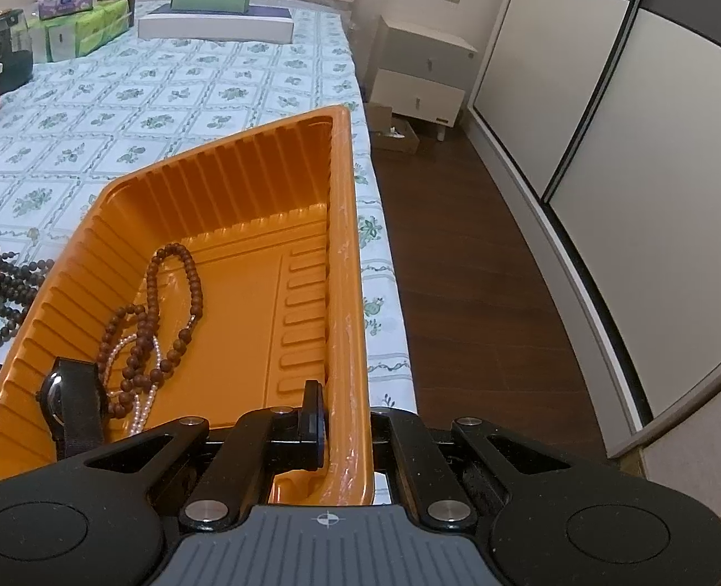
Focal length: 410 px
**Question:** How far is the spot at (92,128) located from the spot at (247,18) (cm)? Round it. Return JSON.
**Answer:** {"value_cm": 51}

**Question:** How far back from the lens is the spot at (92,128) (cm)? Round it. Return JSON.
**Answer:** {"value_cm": 43}

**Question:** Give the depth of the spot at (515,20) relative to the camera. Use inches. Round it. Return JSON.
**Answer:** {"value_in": 57}

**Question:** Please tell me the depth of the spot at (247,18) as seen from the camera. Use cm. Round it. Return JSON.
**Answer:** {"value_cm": 74}

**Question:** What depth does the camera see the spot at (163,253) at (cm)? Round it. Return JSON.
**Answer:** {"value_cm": 30}

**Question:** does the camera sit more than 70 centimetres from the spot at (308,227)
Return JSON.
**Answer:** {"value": false}

